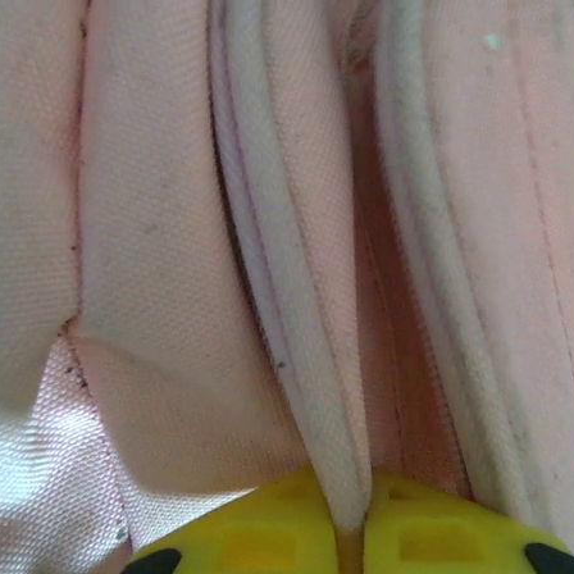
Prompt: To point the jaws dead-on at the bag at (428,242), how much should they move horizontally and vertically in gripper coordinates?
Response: right by 1.1 centimetres, up by 4.7 centimetres

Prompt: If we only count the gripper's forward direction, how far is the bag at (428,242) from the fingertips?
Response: 0.6 centimetres

